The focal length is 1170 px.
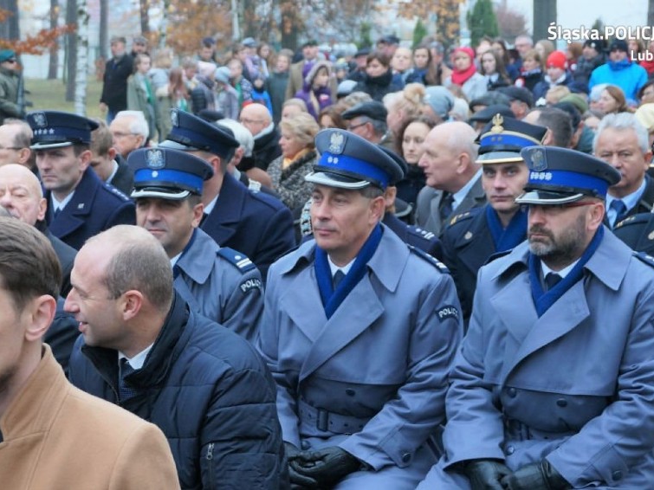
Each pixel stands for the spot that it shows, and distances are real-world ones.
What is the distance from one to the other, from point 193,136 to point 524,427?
3.37m

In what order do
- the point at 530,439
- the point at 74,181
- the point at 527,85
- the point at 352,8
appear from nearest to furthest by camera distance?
the point at 530,439, the point at 74,181, the point at 527,85, the point at 352,8

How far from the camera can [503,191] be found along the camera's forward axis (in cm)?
658

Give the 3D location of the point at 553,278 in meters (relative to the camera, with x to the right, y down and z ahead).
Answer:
(0.97, 0.14, 4.99)

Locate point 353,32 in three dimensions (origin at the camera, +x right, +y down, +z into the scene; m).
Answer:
(0.94, -7.48, 41.27)

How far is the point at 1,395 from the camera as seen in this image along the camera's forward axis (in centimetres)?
279

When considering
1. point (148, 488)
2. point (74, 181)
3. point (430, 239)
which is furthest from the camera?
point (74, 181)

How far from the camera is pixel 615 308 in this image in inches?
186

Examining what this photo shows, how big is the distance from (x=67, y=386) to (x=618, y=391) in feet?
8.63

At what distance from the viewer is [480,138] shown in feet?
23.9

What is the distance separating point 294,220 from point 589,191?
11.8ft

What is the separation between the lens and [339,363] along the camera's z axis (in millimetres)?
5172

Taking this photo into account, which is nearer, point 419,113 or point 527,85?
point 419,113

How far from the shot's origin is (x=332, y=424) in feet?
17.2

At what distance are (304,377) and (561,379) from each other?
3.81ft

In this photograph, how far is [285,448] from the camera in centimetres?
463

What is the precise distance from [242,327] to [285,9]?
99.7 feet

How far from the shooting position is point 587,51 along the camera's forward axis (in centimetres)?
1867

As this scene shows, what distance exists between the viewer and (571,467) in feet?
15.0

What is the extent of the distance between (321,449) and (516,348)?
95cm

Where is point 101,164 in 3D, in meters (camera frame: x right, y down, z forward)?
(-1.66, -0.59, 8.70)

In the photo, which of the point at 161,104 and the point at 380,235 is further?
the point at 161,104

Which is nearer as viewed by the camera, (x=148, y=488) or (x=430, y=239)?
(x=148, y=488)
